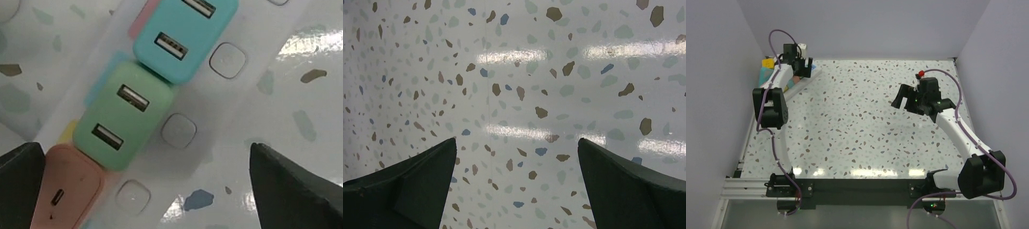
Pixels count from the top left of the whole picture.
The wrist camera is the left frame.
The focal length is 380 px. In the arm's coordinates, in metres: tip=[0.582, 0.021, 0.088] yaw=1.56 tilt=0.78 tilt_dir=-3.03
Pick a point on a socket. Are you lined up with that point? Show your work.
Socket: pixel (210, 102)
Where the gripper would land if it went straight down: (145, 149)
Offset right in the image ≈ 0.026 m
Offset up in the image ≈ 0.014 m
Image right, in the arm's axes = (cos(yaw), sin(yaw)) = (cos(1.56), sin(1.56)) = (0.011, 1.000)
Image up, in the arm's axes = (-sin(yaw), cos(yaw)) = (-1.000, 0.011)
Move = offset right · image right + offset up · image up = 0.026 · (0.011, 1.000) + 0.014 · (-1.000, 0.011) = (-0.014, 0.026) m
Target = tip + move = (0.582, 0.021) + (-0.014, 0.026) = (0.568, 0.047) m
Length of the move = √((-0.014)² + 0.026²) = 0.030 m
Lined up (within 0.02 m)? 0.030 ≥ 0.02, so no
